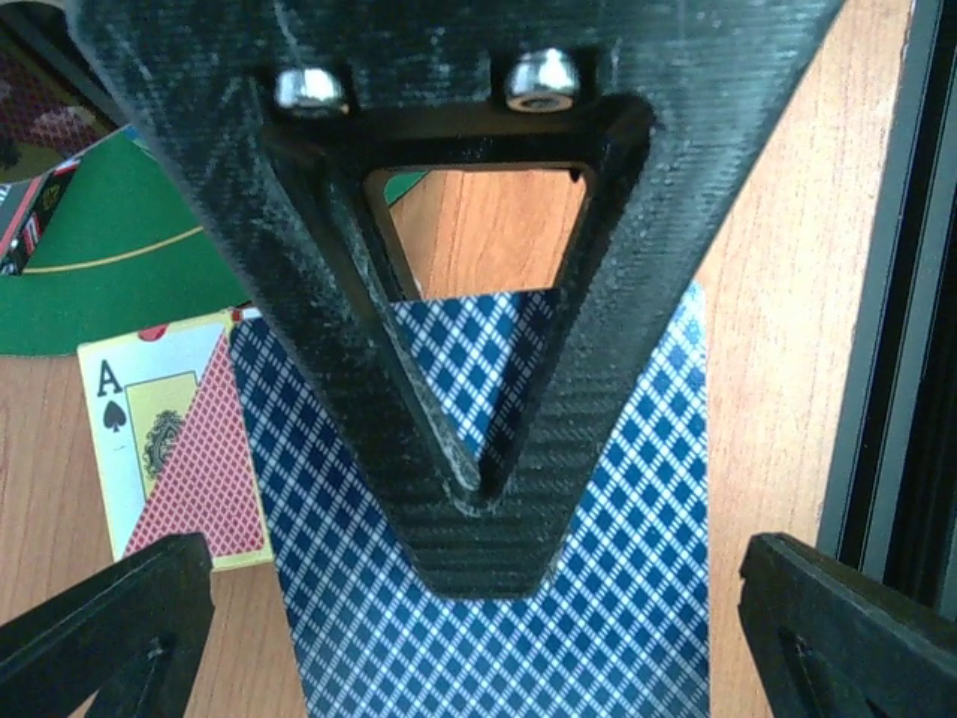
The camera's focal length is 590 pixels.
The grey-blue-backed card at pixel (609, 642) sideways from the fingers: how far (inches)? For the grey-blue-backed card at pixel (609, 642): 0.8 inches right.
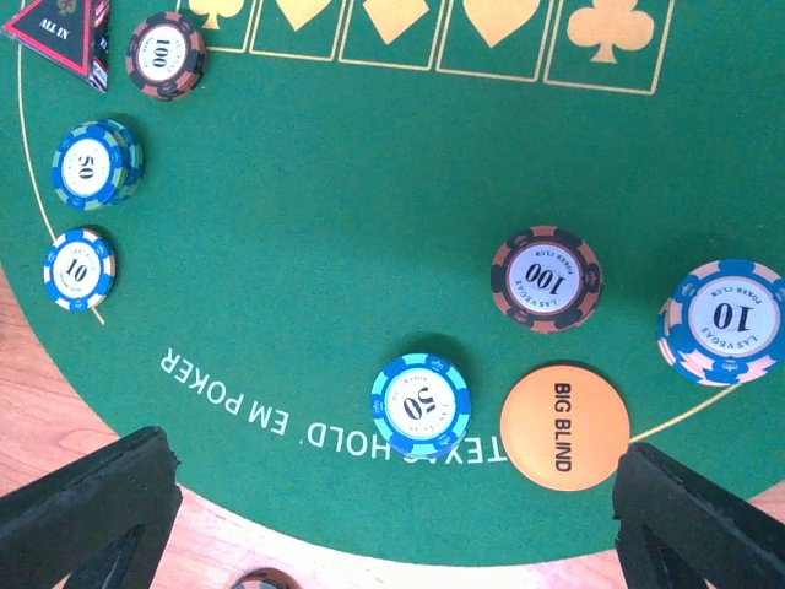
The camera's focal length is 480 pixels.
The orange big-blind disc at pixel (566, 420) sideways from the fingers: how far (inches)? For the orange big-blind disc at pixel (566, 420): 2.6 inches right.
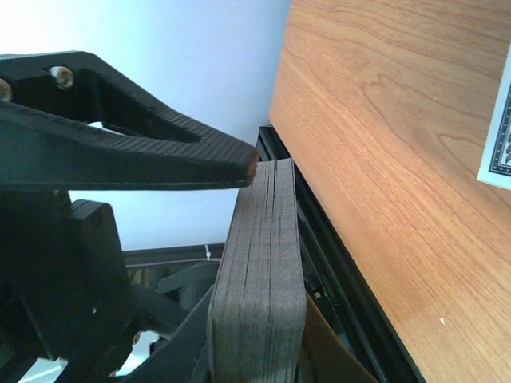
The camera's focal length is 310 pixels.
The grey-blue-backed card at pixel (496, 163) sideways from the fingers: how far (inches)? For the grey-blue-backed card at pixel (496, 163): 3.6 inches right.
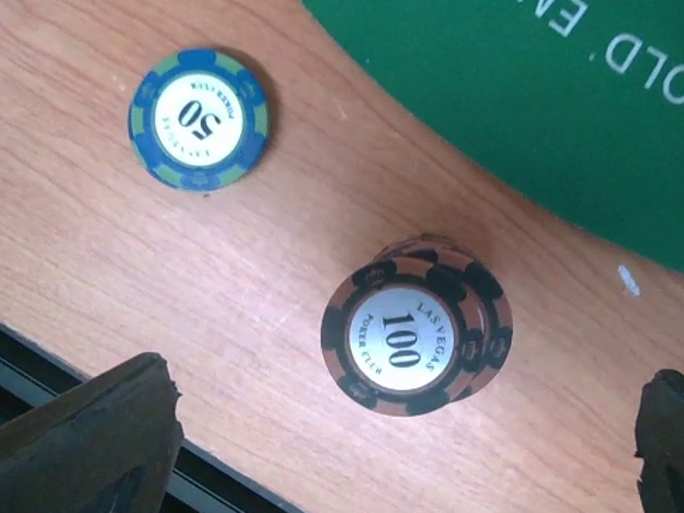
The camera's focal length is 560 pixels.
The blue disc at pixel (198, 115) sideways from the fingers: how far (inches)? For the blue disc at pixel (198, 115): 2.4 inches left.
